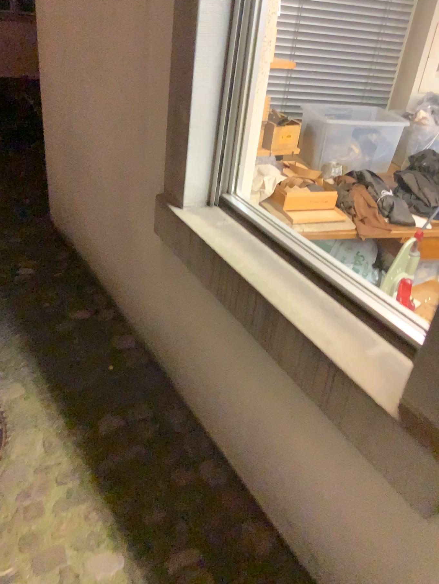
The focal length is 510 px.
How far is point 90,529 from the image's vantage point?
1.38m

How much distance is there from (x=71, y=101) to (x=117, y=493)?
187cm

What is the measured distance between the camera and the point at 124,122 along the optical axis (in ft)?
6.22

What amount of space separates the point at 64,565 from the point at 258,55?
1.48 m

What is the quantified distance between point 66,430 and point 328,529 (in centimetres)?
92

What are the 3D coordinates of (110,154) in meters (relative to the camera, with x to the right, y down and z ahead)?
(-0.45, -0.56, 2.09)

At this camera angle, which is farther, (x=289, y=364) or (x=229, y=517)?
(x=229, y=517)

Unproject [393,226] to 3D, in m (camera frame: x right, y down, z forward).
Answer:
(0.79, -0.29, 2.32)

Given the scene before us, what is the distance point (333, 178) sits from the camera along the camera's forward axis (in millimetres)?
2559

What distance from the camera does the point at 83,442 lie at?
1658mm

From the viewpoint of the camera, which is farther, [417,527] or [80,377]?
[80,377]

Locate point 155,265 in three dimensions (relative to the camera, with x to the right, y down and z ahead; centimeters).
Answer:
(-23, -9, 184)

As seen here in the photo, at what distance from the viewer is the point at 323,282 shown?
1.27 metres

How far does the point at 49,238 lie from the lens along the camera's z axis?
311cm

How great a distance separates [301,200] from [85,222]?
1107mm

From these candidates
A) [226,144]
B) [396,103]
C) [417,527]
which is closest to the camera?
[417,527]

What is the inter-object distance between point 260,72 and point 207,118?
0.25m

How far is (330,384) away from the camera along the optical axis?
103 cm

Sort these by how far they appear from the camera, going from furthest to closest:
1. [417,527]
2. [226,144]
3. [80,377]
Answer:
[80,377] → [226,144] → [417,527]

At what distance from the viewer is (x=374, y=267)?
2.77 metres

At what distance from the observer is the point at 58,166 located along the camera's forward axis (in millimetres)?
2806

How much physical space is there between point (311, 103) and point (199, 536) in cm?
267

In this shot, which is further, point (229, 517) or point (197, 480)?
point (197, 480)
